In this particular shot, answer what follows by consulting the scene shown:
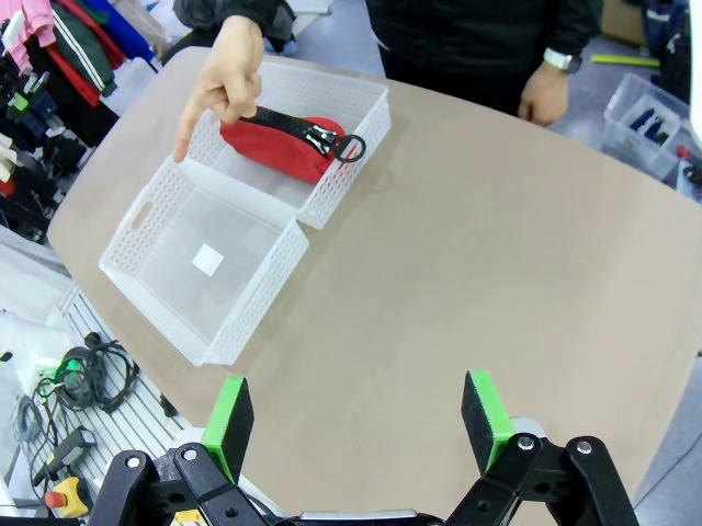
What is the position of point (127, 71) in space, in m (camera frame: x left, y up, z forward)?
(1.937, 1.718, 2.771)

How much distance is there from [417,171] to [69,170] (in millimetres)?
3117

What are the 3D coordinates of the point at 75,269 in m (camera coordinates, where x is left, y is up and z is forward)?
(0.569, 0.002, 0.684)

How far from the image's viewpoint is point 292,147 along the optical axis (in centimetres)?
50.4

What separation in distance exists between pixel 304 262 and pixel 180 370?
0.24 meters

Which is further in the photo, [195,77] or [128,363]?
[195,77]

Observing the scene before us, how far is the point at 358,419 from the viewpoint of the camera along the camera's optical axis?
0.43 metres

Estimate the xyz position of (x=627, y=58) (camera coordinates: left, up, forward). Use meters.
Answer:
(-1.418, 1.085, 1.480)

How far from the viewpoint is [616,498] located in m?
0.07

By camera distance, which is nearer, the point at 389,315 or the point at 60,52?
the point at 389,315

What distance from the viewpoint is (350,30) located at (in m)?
2.15

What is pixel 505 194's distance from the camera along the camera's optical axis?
1.541 feet

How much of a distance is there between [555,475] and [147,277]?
64.9 cm

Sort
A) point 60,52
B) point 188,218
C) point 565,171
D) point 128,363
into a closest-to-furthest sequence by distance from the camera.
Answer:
point 565,171 < point 188,218 < point 128,363 < point 60,52

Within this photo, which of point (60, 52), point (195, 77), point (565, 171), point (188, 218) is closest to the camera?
point (565, 171)

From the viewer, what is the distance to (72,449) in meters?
0.65

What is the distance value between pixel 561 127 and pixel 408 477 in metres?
1.60

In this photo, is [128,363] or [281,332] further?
[128,363]

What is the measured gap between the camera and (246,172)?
611mm

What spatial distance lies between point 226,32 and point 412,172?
0.30 metres

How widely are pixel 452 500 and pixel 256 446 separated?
241 millimetres

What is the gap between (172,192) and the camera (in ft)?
2.00

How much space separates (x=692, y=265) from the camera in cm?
35.9
